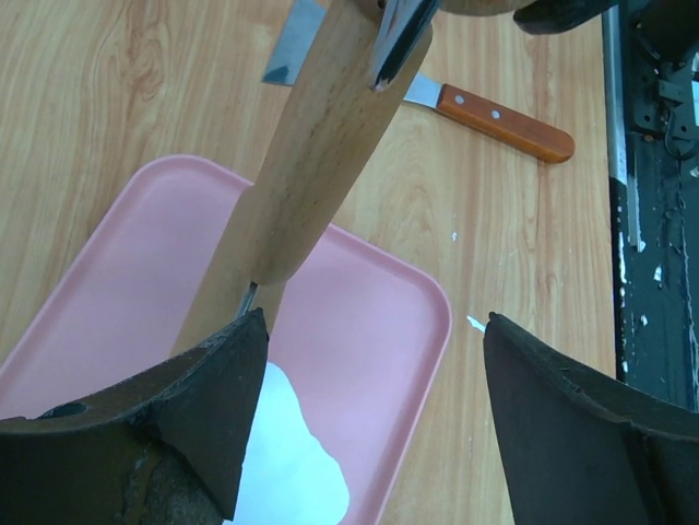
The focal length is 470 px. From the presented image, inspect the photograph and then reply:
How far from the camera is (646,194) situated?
38.7cm

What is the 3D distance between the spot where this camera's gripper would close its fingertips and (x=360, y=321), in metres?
0.162

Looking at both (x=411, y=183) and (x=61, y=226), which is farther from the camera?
(x=411, y=183)

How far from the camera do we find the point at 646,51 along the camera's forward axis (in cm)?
40.7

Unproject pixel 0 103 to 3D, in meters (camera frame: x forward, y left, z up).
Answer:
(0.298, 0.210, 0.096)

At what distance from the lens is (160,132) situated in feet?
1.029

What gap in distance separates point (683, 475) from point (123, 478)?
0.071 metres

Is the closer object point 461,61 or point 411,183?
point 411,183

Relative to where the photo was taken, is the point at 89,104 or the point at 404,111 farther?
the point at 404,111

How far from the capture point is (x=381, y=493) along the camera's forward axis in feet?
0.932

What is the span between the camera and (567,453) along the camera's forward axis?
0.270 ft

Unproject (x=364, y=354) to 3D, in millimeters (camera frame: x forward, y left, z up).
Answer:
(305, -10, -60)

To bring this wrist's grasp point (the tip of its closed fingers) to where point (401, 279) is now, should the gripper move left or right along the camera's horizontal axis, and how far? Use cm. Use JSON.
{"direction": "right", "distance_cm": 2.7}

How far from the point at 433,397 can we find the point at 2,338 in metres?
0.253

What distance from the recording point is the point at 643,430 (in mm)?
63

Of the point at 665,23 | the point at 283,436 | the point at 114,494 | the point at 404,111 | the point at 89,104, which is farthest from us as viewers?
the point at 665,23

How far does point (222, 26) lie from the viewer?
0.341 metres

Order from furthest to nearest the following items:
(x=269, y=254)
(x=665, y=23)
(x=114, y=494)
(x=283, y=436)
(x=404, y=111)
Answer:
(x=665, y=23) > (x=404, y=111) > (x=283, y=436) > (x=269, y=254) > (x=114, y=494)

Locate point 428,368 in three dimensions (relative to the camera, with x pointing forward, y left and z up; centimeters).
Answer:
(31.0, -5.3, -7.0)

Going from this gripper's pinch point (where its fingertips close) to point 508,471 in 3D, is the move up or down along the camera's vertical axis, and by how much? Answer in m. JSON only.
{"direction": "down", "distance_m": 0.035}

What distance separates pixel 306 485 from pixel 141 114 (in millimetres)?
254

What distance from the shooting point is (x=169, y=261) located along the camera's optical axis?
0.964 feet

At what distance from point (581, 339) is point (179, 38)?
359 millimetres

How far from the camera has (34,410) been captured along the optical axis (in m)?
0.261

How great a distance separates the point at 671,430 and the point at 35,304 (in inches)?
12.10

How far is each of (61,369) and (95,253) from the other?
6.7 centimetres

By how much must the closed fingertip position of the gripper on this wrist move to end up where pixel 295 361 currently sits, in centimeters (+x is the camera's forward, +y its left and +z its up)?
(14.6, 4.1, -4.2)
